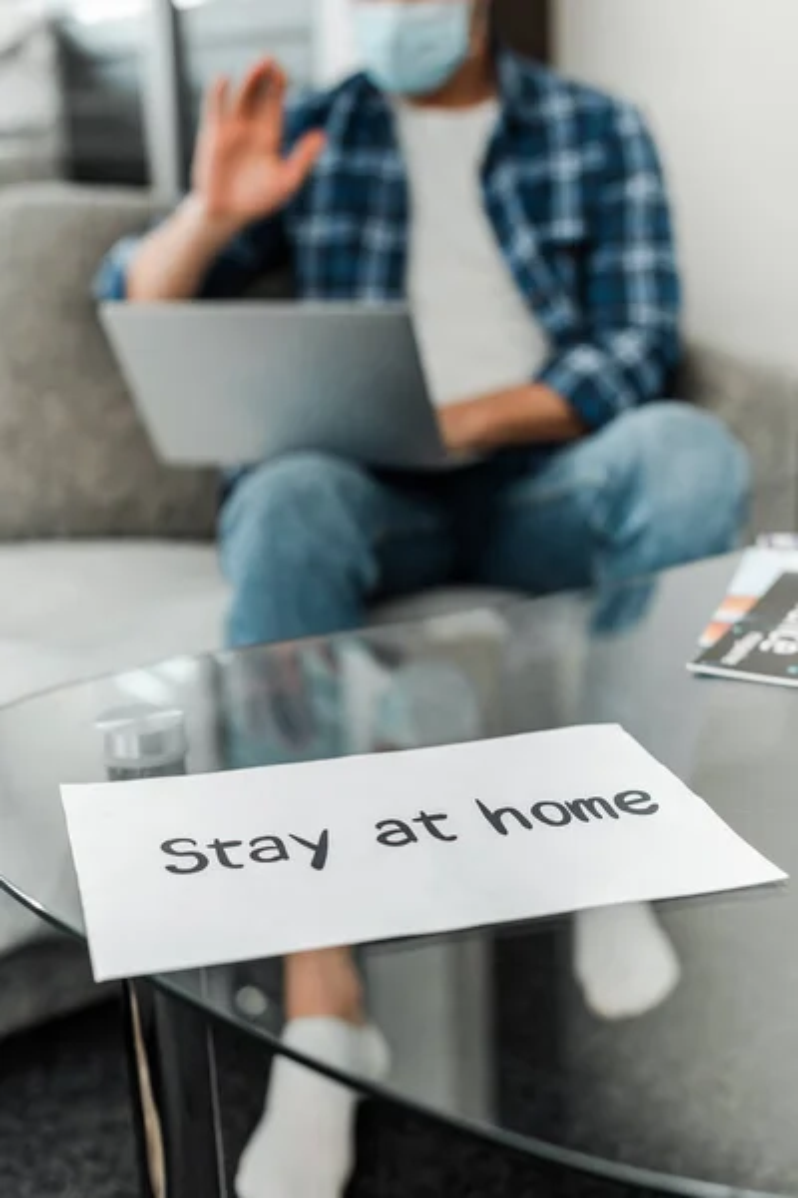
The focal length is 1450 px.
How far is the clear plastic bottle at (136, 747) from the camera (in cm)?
74.0
